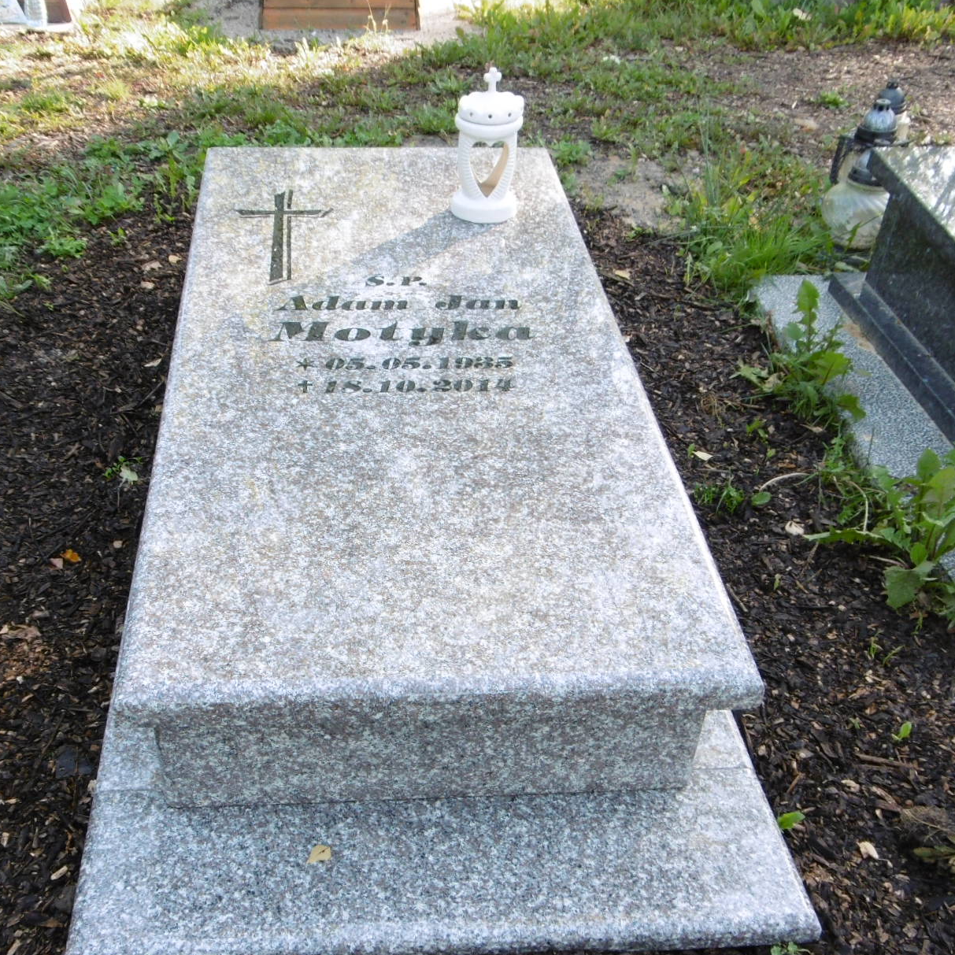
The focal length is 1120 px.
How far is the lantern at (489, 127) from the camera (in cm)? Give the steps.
Edge pixels: (493, 67), (482, 223)
Physical size ≈ 32.2 cm
Apparent size = √((493 - 482)² + (223 - 67)²) = 156 px
Distance = focal length · physical size / apparent size = 1120 · 32.2 / 156 = 231.2 cm
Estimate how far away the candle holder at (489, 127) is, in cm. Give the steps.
Edge pixels: (492, 66), (481, 223)
Physical size ≈ 32.2 cm
Apparent size = √((492 - 481)² + (223 - 66)²) = 157 px
Distance = focal length · physical size / apparent size = 1120 · 32.2 / 157 = 229.7 cm
